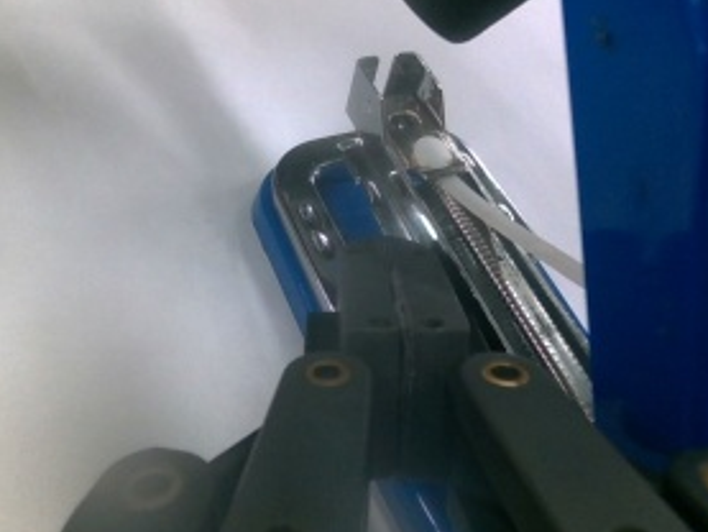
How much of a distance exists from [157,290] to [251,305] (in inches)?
0.83

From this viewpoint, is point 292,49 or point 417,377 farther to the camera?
point 292,49

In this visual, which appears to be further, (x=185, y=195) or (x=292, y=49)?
(x=292, y=49)

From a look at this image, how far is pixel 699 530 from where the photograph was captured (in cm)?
5.4

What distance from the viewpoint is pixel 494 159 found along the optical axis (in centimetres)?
16.4

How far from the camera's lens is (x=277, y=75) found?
0.170 meters

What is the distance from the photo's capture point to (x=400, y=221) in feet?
0.379

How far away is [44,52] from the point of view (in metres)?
0.160

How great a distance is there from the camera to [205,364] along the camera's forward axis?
11.3 cm

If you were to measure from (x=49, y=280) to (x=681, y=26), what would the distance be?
0.392ft

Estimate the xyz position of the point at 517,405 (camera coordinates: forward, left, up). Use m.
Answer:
(0.063, -0.018, -0.015)

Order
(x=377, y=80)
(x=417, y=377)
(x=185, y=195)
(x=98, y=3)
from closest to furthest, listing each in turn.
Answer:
(x=417, y=377) < (x=377, y=80) < (x=185, y=195) < (x=98, y=3)

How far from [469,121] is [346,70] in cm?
4.2

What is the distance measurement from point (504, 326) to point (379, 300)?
0.077 ft

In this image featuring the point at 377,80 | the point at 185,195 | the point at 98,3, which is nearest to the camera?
the point at 377,80

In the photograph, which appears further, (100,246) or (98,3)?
(98,3)

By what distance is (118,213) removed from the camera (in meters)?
0.131

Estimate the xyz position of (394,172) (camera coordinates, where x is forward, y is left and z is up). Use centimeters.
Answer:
(11.5, -0.8, 1.9)

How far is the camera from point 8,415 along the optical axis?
0.331 ft

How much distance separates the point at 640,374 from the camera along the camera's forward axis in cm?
6.7

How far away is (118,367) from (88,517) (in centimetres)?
6.3

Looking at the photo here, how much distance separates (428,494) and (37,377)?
7.7 centimetres

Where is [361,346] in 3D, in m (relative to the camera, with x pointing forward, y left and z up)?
(0.074, -0.001, -0.011)
